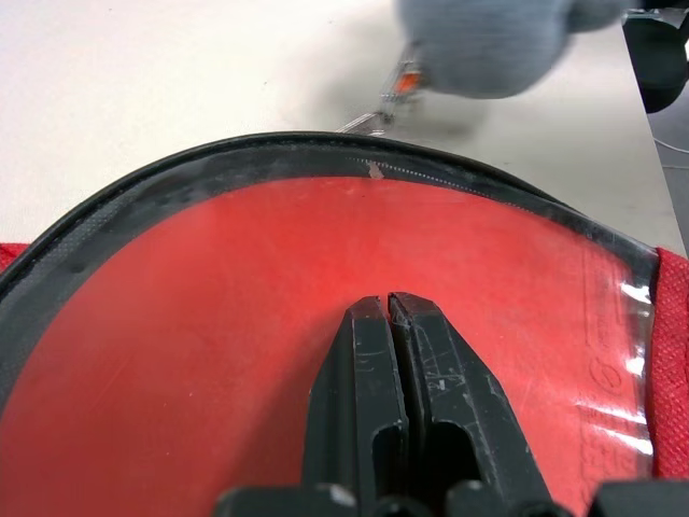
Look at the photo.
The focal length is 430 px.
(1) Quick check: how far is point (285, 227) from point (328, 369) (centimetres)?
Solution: 5.8 centimetres.
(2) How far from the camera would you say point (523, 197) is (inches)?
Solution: 5.2 inches.
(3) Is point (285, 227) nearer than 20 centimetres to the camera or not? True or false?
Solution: True.
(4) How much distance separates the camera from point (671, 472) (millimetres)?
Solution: 89 millimetres.
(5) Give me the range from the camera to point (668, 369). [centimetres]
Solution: 10.2 centimetres.
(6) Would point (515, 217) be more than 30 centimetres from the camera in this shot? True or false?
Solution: False.
